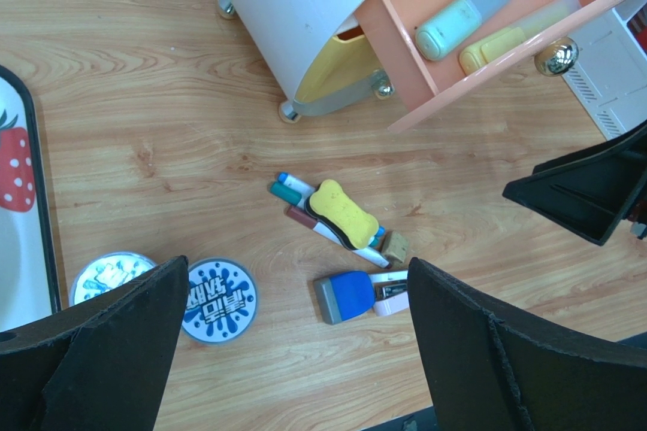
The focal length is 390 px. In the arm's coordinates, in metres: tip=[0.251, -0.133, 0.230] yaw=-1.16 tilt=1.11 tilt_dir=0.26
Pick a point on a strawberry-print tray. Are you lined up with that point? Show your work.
Strawberry-print tray: pixel (46, 225)
Spot straight below the gripper: (237, 284)
Offset right in the image ≈ -0.148 m
Offset up in the image ≈ 0.044 m
Image right, in the arm's axes = (cos(yaw), sin(yaw)) = (cos(-1.16), sin(-1.16)) = (0.399, -0.917)
Image up, in the arm's axes = (-sin(yaw), cos(yaw)) = (0.917, 0.399)
Move = offset right * image right + offset up * image up = -0.148 * (0.399, -0.917) + 0.044 * (0.917, 0.399) = (-0.019, 0.153) m
Goal = tip + move = (0.251, -0.133) + (-0.019, 0.153) = (0.232, 0.020) m
Distance to move = sqrt((-0.019)^2 + 0.153^2) = 0.154 m
Lined up (within 0.02 m)? 0.154 >= 0.02, so no
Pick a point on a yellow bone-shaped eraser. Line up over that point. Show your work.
Yellow bone-shaped eraser: pixel (342, 211)
Spot straight below the gripper: (237, 284)
Offset right in the image ≈ 0.102 m
Offset up in the image ≈ 0.072 m
Image right, in the arm's axes = (cos(yaw), sin(yaw)) = (cos(-1.16), sin(-1.16)) = (0.399, -0.917)
Image up, in the arm's axes = (-sin(yaw), cos(yaw)) = (0.917, 0.399)
Move = offset right * image right + offset up * image up = 0.102 * (0.399, -0.917) + 0.072 * (0.917, 0.399) = (0.107, -0.065) m
Goal = tip + move = (0.251, -0.133) + (0.107, -0.065) = (0.358, -0.198) m
Distance to move = sqrt(0.107^2 + (-0.065)^2) = 0.125 m
Lined up before the move (within 0.02 m)? 0.125 >= 0.02, so no
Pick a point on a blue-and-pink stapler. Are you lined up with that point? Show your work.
Blue-and-pink stapler: pixel (357, 295)
Spot straight below the gripper: (237, 284)
Offset right in the image ≈ 0.122 m
Offset up in the image ≈ -0.005 m
Image right, in the arm's axes = (cos(yaw), sin(yaw)) = (cos(-1.16), sin(-1.16)) = (0.399, -0.917)
Image up, in the arm's axes = (-sin(yaw), cos(yaw)) = (0.917, 0.399)
Move = offset right * image right + offset up * image up = 0.122 * (0.399, -0.917) + (-0.005) * (0.917, 0.399) = (0.044, -0.114) m
Goal = tip + move = (0.251, -0.133) + (0.044, -0.114) = (0.295, -0.247) m
Distance to move = sqrt(0.044^2 + (-0.114)^2) = 0.122 m
Lined up (within 0.02 m)? 0.122 >= 0.02, so no
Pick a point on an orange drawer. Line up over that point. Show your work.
Orange drawer: pixel (486, 45)
Spot straight below the gripper: (237, 284)
Offset right in the image ≈ 0.124 m
Offset up in the image ≈ 0.140 m
Image right, in the arm's axes = (cos(yaw), sin(yaw)) = (cos(-1.16), sin(-1.16)) = (0.399, -0.917)
Image up, in the arm's axes = (-sin(yaw), cos(yaw)) = (0.917, 0.399)
Move = offset right * image right + offset up * image up = 0.124 * (0.399, -0.917) + 0.140 * (0.917, 0.399) = (0.178, -0.058) m
Goal = tip + move = (0.251, -0.133) + (0.178, -0.058) = (0.429, -0.191) m
Distance to move = sqrt(0.178^2 + (-0.058)^2) = 0.187 m
Lined up before the move (within 0.02 m)? 0.187 >= 0.02, so no
